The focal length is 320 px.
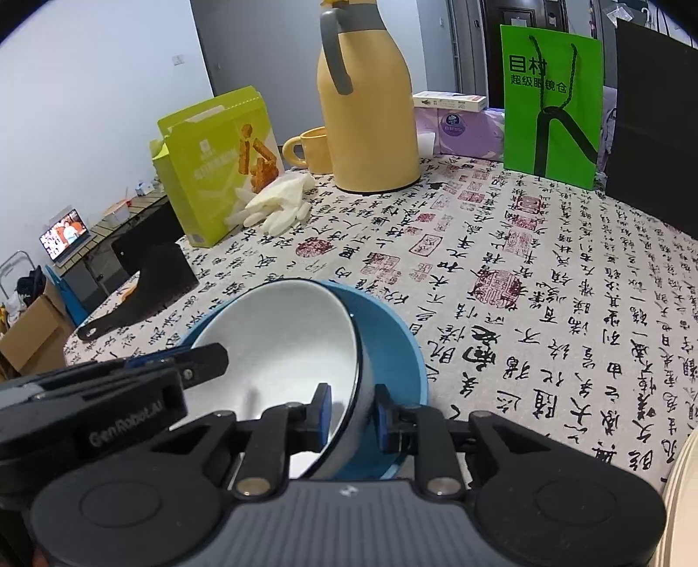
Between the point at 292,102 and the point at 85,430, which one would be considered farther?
the point at 292,102

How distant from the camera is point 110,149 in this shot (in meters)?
1.629

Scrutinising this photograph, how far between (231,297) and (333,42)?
342 mm

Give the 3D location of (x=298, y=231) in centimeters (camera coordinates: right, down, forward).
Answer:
(-7.1, -11.4, 43.1)

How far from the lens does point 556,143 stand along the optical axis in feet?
1.374

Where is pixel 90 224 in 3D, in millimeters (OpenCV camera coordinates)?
(-1868, -653, 1713)

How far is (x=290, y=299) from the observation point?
169 millimetres

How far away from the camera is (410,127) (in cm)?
43.5

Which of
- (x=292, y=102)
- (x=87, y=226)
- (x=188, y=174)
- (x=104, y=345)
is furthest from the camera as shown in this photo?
(x=292, y=102)

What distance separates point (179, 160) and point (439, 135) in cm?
48.1

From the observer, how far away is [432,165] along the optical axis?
1.740 feet

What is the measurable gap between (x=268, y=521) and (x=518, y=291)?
0.993 ft

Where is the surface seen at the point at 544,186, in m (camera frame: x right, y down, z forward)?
(0.324, -0.214, 0.439)

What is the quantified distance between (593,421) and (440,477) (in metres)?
0.205

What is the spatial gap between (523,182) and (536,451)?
1.683 feet

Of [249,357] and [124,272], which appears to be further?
[124,272]

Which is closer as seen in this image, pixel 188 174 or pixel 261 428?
pixel 261 428

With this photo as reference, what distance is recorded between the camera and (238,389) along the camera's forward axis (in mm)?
177

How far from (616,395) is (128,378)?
1.014 ft

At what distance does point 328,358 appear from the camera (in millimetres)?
166

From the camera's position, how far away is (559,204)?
0.401 meters

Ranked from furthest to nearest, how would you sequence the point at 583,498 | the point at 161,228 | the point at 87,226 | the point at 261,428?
1. the point at 87,226
2. the point at 161,228
3. the point at 261,428
4. the point at 583,498

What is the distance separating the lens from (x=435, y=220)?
1.294 feet
